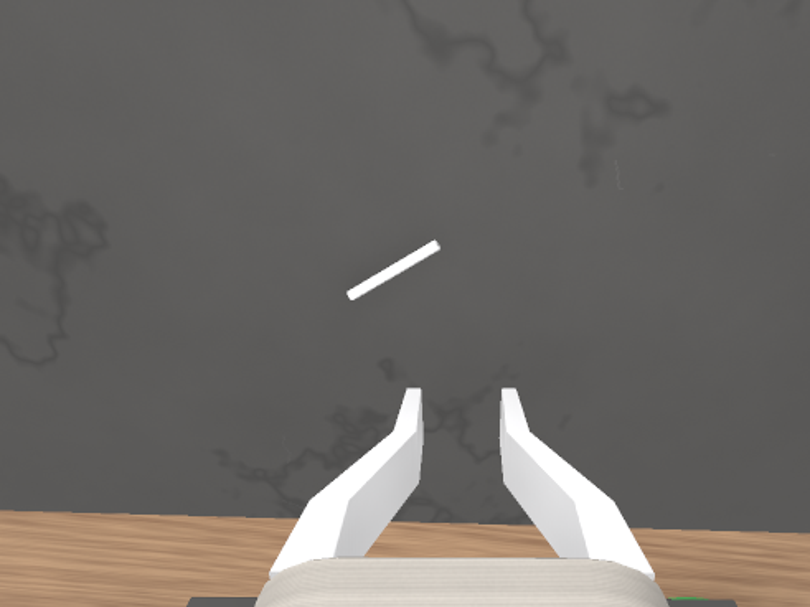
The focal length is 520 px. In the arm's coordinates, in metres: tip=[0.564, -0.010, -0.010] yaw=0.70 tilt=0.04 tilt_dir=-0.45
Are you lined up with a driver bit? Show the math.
Driver bit: at (393, 269)
Spot straight below the gripper: (460, 380)
Gap right in the picture ≈ -0.020 m
Gap up in the picture ≈ 0.046 m
Picture right, in the arm's axes = (cos(yaw), sin(yaw)) = (cos(0.70), sin(0.70)) = (0.765, 0.644)
Picture up, in the arm's axes = (-sin(yaw), cos(yaw)) = (-0.644, 0.765)
Move = gap right × picture right + gap up × picture up = -0.020 × (0.765, 0.644) + 0.046 × (-0.644, 0.765) = (-0.045, 0.022) m
New position = tip + move = (0.564, -0.010) + (-0.045, 0.022) = (0.519, 0.012) m
Distance to move = √((-0.045)² + 0.022²) = 0.050 m
Lined up (within 0.02 m)? 0.050 ≥ 0.02, so no
